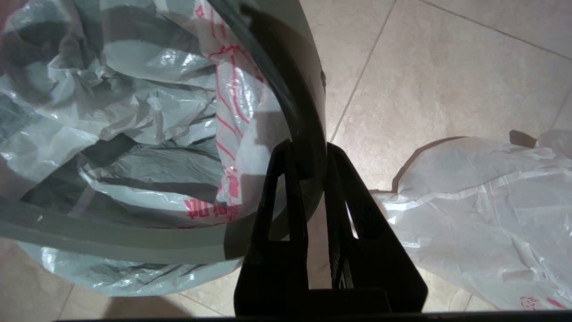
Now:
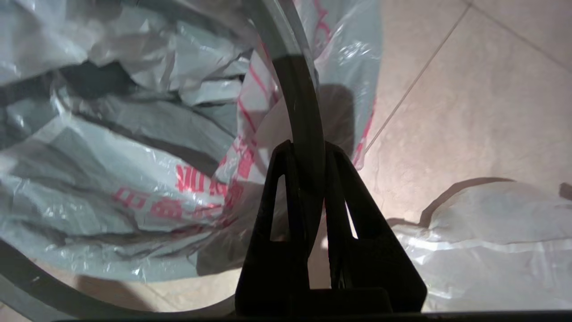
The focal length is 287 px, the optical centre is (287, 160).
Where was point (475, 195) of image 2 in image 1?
[431, 155]
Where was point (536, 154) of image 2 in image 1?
[483, 109]
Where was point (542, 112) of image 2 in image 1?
[481, 71]
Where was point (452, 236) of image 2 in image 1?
[414, 194]
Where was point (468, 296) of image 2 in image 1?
[434, 242]
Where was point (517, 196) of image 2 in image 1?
[463, 149]
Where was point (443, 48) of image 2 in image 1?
[383, 34]
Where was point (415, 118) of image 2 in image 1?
[370, 99]
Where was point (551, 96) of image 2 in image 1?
[486, 56]
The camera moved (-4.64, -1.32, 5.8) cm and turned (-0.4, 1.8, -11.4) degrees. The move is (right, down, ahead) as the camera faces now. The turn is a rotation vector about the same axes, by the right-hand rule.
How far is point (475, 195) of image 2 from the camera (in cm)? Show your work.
Same point in image 1: (431, 155)
Lens distortion: small
Corrected for the turn = (431, 155) rotated by (0.4, -1.8, 11.4) degrees = (418, 180)
Parallax in x = 418 - 475 = -57 px
Pixels from centre = 418 - 287 = 131 px
Depth = (focal length * move right - pixels from centre * move ahead) / parallax = (287 * (-4.64) - 131 * 5.8) / (-57) = (-1331.68 - 759.8) / (-57) = -2091.48 / (-57) = 36.7 cm
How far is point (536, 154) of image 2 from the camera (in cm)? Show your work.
Same point in image 1: (483, 109)
Lens distortion: small
Corrected for the turn = (483, 109) rotated by (0.4, -1.8, 11.4) degrees = (476, 146)
Parallax in x = 476 - 536 = -60 px
Pixels from centre = 476 - 287 = 189 px
Depth = (focal length * move right - pixels from centre * move ahead) / parallax = (287 * (-4.64) - 189 * 5.8) / (-60) = (-1331.68 - 1096.2) / (-60) = -2427.88 / (-60) = 40.5 cm
